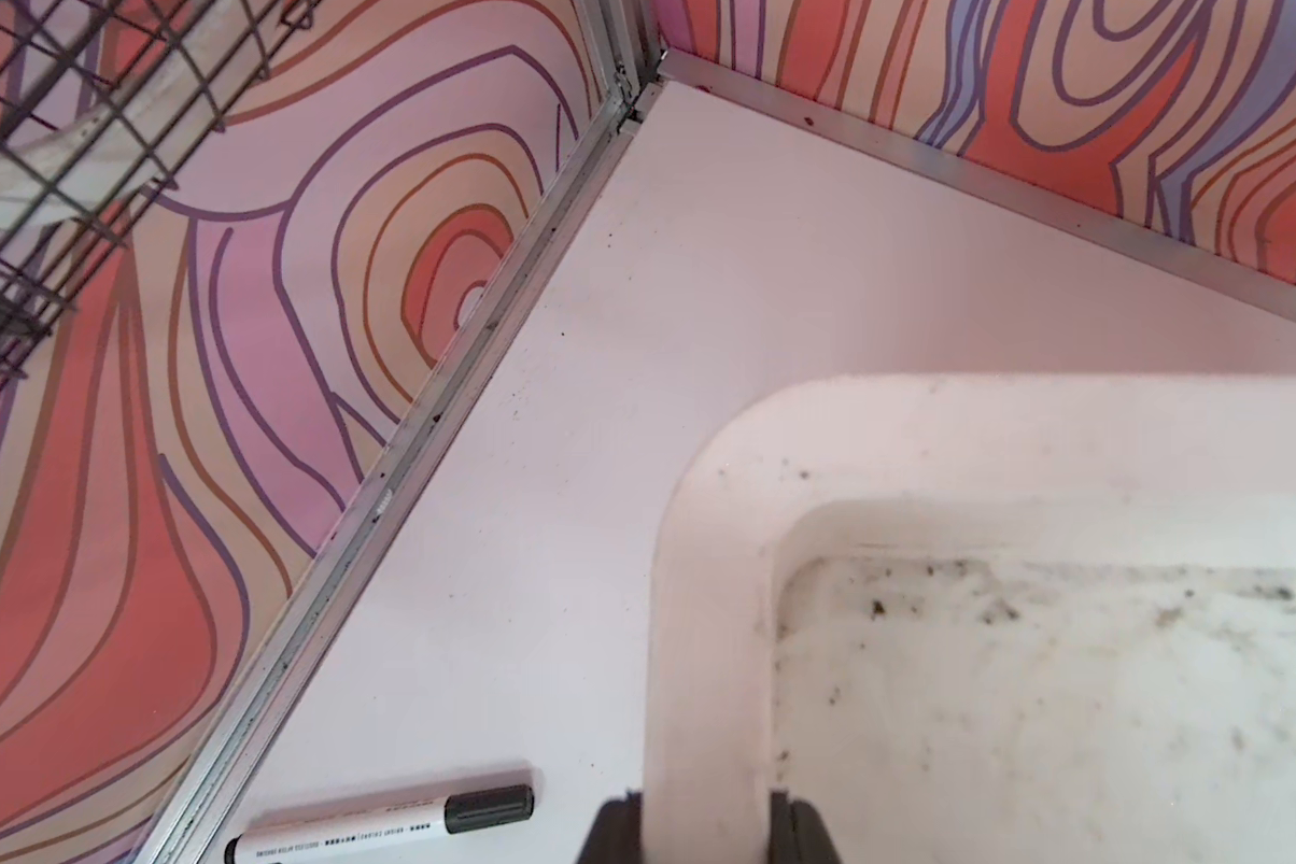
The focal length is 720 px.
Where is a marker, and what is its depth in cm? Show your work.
Position in the image: (468, 811)
Endpoints: (224, 856), (533, 799)
Span in the image = √((533 − 224)² + (856 − 799)²) = 314 px
Actual span ≈ 14.5 cm
Depth = focal length × actual span ÷ span in the image = 720 × 14.5 ÷ 314 = 33.2 cm
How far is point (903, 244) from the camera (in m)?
0.408
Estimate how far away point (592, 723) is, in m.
0.347
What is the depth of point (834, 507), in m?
0.095
